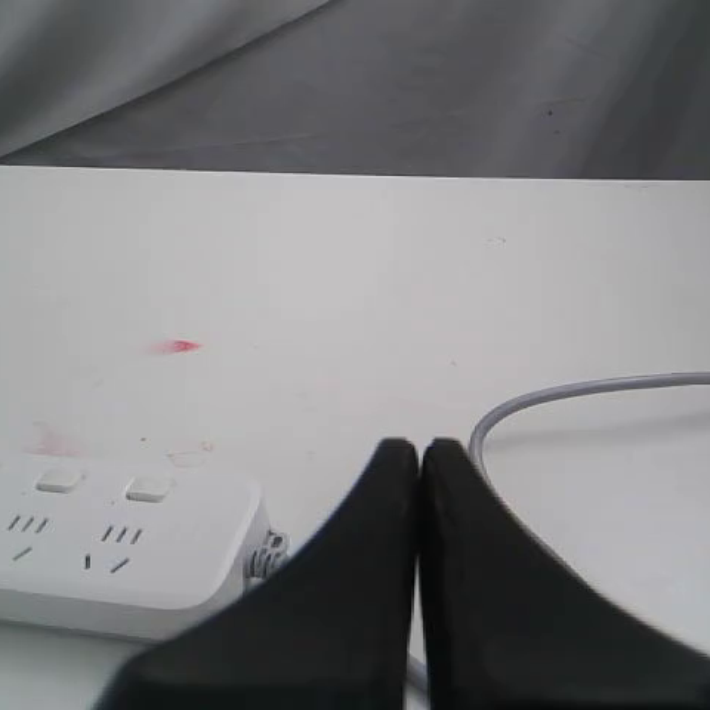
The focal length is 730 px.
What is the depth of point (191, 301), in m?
0.513
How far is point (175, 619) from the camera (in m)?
0.277
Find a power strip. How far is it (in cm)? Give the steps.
Pixel: (130, 550)
Edges: (99, 633), (113, 463)
Size in pixels = sqrt((113 - 99)^2 + (633 - 463)^2) = 171 px
Real size ≈ 7.1 cm
Distance from the camera = focal length * real size / size in pixels = 730 * 7.1 / 171 = 30.3 cm
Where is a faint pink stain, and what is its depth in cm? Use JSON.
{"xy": [169, 346], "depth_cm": 46.7}
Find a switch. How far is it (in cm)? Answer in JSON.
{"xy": [147, 488], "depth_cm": 31.7}
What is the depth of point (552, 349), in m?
0.460
